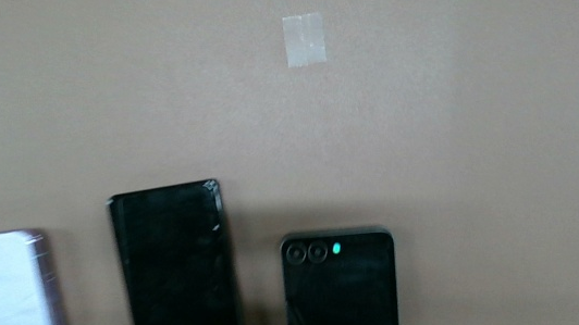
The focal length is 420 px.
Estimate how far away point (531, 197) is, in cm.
26.9
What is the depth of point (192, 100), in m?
0.264
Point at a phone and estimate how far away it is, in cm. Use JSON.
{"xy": [170, 228], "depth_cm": 26.4}
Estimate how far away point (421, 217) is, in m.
0.272
